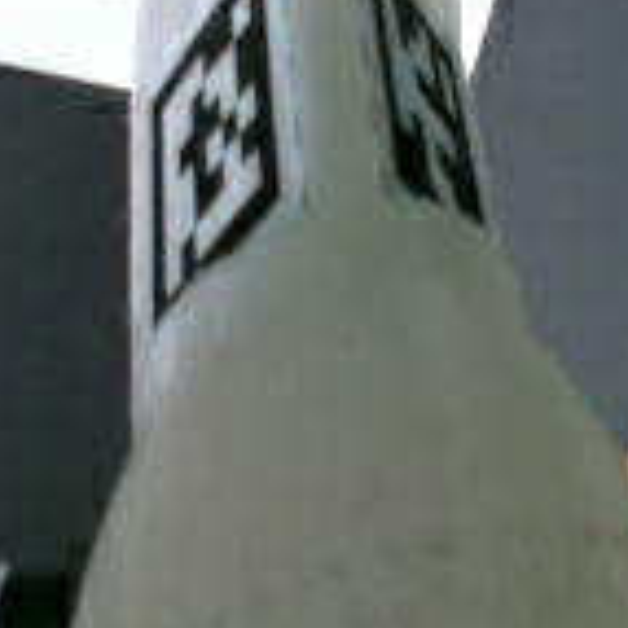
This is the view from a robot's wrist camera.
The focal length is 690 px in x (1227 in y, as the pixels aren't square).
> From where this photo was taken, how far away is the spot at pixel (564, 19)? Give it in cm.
22.2cm
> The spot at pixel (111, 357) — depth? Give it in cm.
28.5cm
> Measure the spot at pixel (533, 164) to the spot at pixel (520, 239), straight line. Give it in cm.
2.2cm
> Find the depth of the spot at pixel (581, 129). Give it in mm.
243mm
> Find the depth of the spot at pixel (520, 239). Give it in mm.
266mm
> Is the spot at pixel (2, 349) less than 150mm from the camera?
no
